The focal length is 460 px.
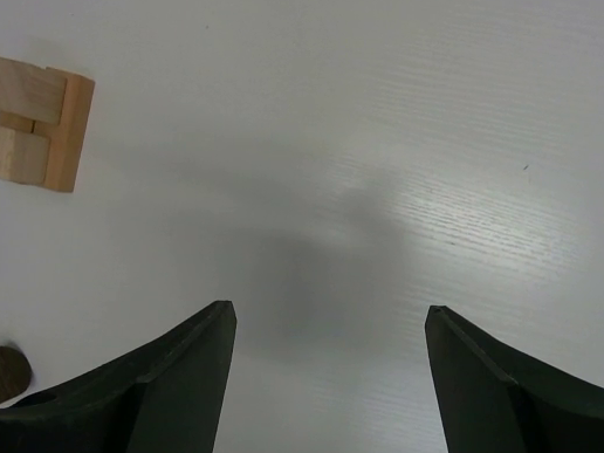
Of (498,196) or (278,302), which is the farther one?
(278,302)

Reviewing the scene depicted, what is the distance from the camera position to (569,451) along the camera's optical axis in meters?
0.055

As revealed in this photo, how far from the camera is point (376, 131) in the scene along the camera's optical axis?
0.285 metres

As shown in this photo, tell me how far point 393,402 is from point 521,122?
19.2 cm

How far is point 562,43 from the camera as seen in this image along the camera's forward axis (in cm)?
26.6

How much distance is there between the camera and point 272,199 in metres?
0.296

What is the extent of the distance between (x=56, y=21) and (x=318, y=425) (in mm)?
312

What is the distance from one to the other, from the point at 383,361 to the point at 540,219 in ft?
0.431

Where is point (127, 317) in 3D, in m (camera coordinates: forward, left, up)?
(0.313, 0.117, -0.061)

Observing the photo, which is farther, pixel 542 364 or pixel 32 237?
pixel 32 237

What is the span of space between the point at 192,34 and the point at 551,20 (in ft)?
0.718

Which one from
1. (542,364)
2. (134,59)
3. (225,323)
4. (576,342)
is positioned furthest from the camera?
(134,59)

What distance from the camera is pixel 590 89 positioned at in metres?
0.265

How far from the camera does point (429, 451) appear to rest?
0.938 ft

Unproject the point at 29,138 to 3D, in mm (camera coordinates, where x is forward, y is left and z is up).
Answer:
(284, 160, 51)

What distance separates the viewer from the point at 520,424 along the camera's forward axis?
7.0 centimetres

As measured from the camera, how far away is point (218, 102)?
299 mm

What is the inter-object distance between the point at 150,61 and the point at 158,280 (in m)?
0.140

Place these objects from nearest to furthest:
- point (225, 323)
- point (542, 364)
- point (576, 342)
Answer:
1. point (542, 364)
2. point (225, 323)
3. point (576, 342)

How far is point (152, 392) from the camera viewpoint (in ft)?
0.273

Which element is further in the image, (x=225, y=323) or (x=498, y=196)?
(x=498, y=196)

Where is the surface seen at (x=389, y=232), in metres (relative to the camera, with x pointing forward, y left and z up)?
(0.285, -0.055, -0.004)

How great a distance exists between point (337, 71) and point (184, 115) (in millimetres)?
101
